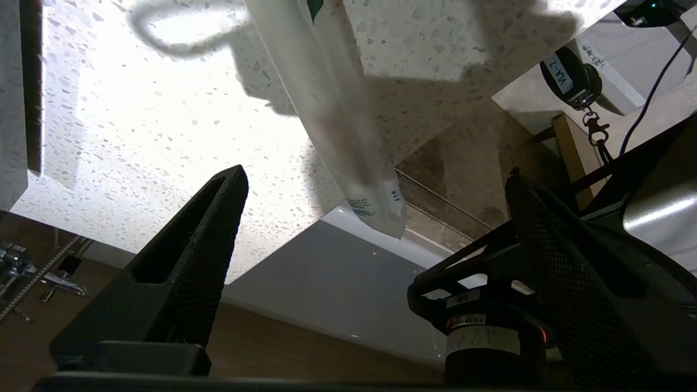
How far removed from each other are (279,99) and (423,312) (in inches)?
11.27

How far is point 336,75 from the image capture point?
0.136 metres

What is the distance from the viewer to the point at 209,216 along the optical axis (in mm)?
99

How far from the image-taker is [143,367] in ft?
0.203

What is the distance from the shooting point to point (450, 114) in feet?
0.524

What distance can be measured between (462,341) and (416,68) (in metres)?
0.249

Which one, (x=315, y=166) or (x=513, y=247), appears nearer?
(x=315, y=166)

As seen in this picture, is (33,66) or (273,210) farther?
(273,210)

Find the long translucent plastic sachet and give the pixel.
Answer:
(337,120)

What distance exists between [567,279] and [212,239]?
9.6 cm

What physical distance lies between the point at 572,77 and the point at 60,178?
399mm

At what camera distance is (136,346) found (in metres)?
0.065

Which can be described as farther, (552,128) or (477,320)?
(552,128)

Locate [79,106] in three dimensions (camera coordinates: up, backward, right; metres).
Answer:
(0.049, -0.185, -0.143)

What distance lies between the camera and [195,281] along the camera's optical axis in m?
0.088

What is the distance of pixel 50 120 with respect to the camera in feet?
0.644

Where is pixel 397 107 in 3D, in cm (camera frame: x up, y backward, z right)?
(4.2, -16.0, 2.2)

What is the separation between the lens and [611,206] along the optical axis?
0.212 meters
